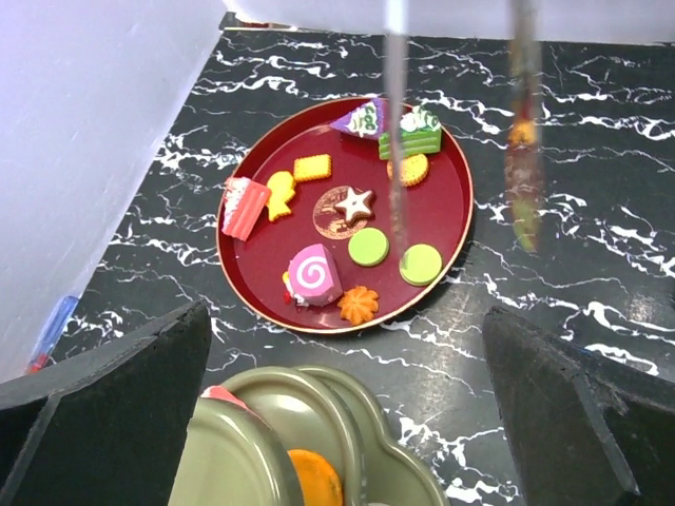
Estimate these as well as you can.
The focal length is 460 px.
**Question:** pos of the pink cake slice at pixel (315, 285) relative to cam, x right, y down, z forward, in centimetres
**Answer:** -3.8, 2.9, 47.5

